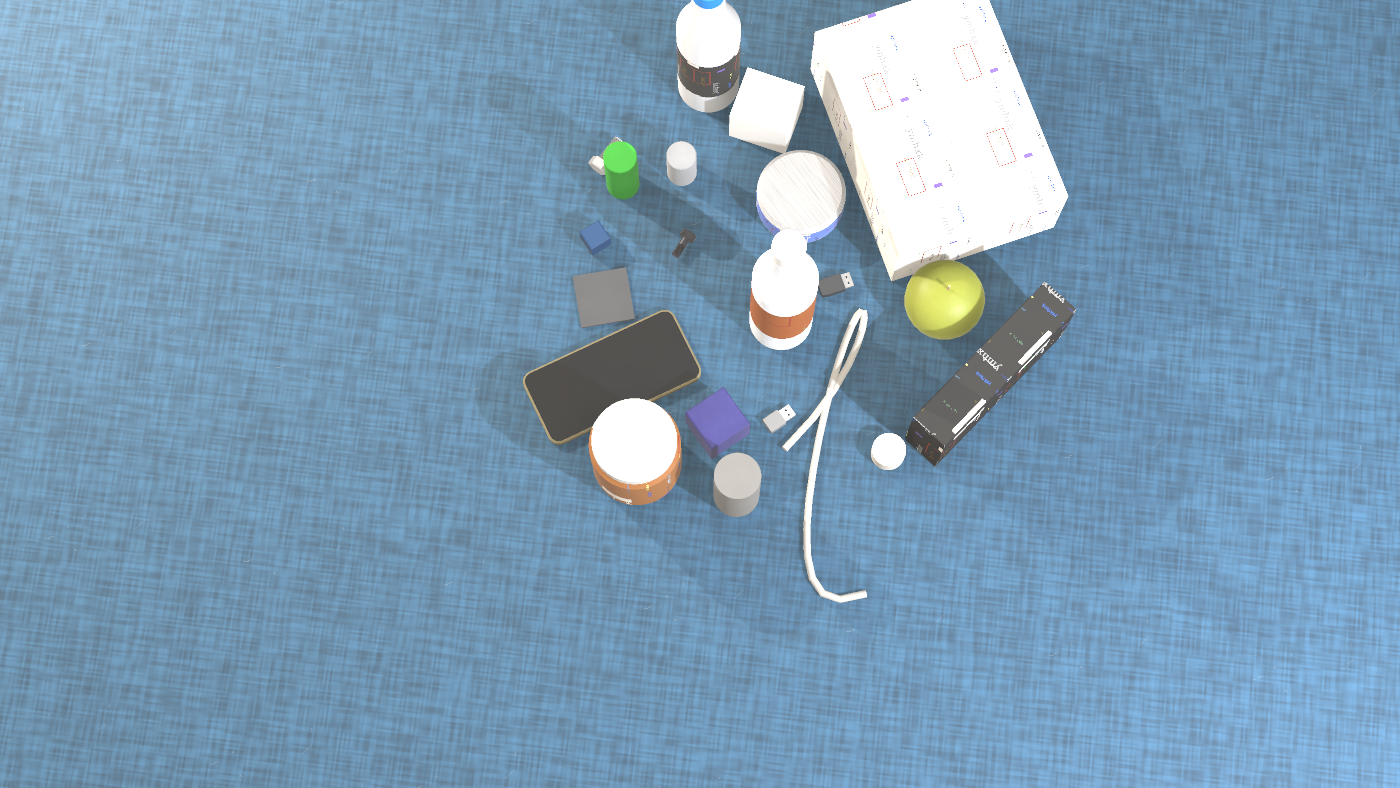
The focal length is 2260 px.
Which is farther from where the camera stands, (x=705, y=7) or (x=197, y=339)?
(x=197, y=339)

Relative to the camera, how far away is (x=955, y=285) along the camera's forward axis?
209.4cm

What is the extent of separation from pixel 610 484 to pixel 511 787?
28.9cm

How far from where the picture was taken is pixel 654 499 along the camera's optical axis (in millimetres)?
2100

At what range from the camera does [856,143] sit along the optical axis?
2.107 meters

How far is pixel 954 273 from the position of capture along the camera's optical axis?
6.886 ft

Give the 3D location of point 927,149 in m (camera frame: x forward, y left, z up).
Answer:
(2.099, -0.211, 0.227)

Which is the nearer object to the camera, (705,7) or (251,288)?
(705,7)

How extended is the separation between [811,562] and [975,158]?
0.404 m

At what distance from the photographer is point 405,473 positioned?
6.965 feet

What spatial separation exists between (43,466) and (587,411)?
1.685 feet

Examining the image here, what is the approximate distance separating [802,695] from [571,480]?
0.294 m

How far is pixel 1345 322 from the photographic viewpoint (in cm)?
215.5

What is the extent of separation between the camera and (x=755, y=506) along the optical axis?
6.924ft

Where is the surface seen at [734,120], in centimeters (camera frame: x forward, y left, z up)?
(215.8, -3.3, 26.1)

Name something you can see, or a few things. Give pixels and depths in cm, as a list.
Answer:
- tile (603, 297): 216.0 cm

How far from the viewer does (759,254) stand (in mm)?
2173
